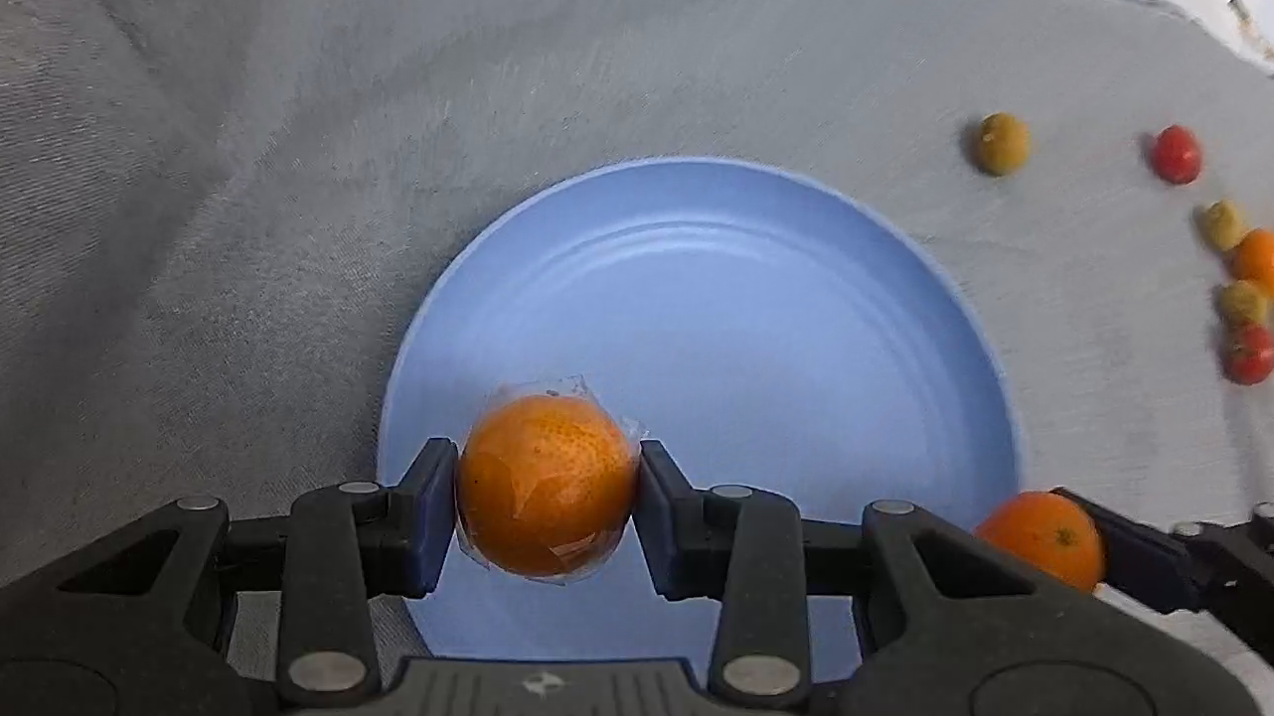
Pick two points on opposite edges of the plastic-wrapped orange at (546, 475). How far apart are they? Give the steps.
Real size ≈ 3.5 cm
Edges: (546, 392), (546, 579)
Apparent size = 579 − 392 = 187 px
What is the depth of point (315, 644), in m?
0.06
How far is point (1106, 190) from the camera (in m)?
0.28
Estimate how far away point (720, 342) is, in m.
0.23
